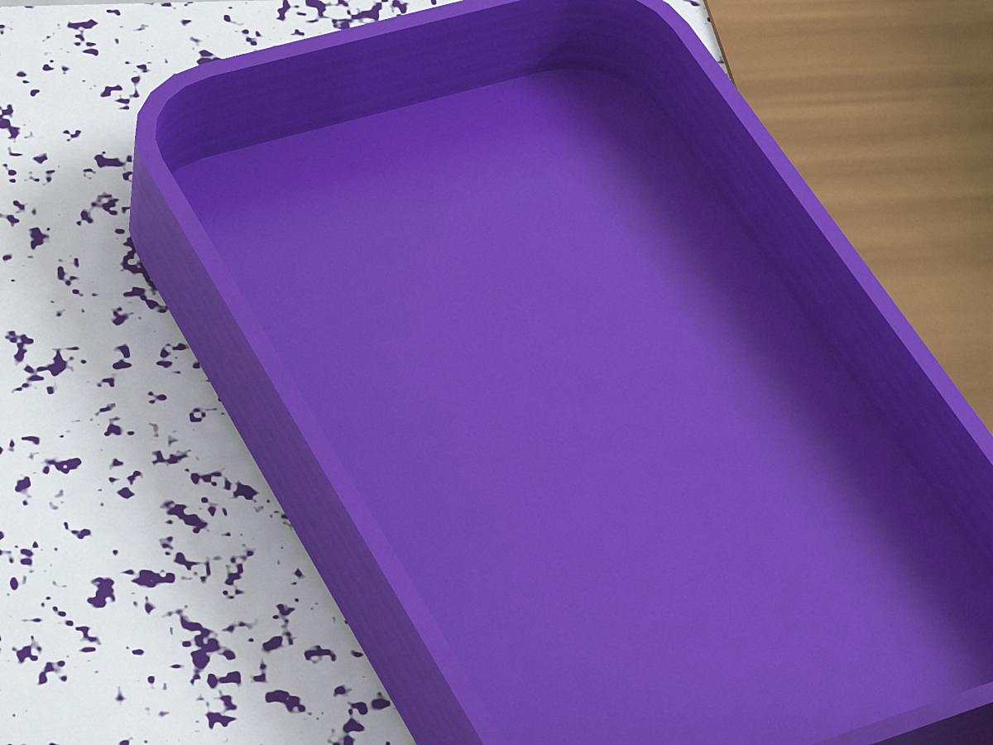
Question: Say the depth of the spot at (247, 363). A rough figure will do.
Answer: 69 cm

Question: how far is the spot at (608, 346) from the spot at (352, 611) in real life
A rough figure will do.
Answer: 9 cm

Question: what depth is the spot at (214, 294) at
A rough figure will do.
Answer: 70 cm

Question: Determine the distance from the spot at (776, 421) to the spot at (214, 294). A rough figure will do.
Answer: 12 cm

Question: From where this photo was taken, how far away is the spot at (593, 248)? A rough figure will do.
Answer: 75 cm

